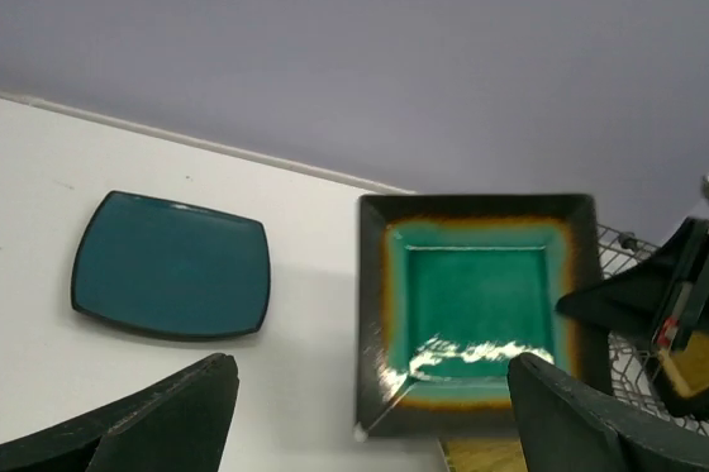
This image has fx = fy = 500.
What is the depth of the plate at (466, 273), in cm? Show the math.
True span ≈ 20.1 cm
Opposite edges: (483, 195), (483, 434)
Span in the image = 434 - 195 = 239 px
Distance from the camera = focal length * true span / span in the image = 500 * 20.1 / 239 = 42.1 cm
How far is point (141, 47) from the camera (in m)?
0.603
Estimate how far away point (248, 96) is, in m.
0.673
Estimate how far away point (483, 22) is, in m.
0.640
